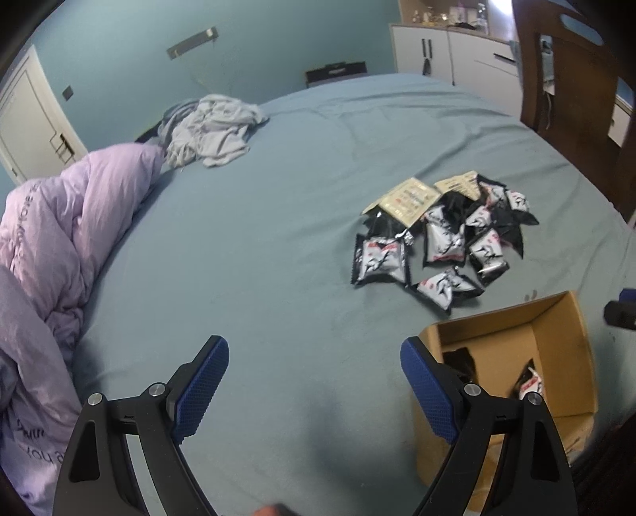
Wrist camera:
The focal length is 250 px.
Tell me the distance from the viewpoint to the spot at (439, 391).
2.8 inches
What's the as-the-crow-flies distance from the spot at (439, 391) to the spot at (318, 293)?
8.0 inches
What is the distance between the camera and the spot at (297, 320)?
10.1 inches
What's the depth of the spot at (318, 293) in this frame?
10.6 inches
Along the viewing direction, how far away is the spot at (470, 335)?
7.6 inches
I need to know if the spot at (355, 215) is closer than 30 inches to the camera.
yes
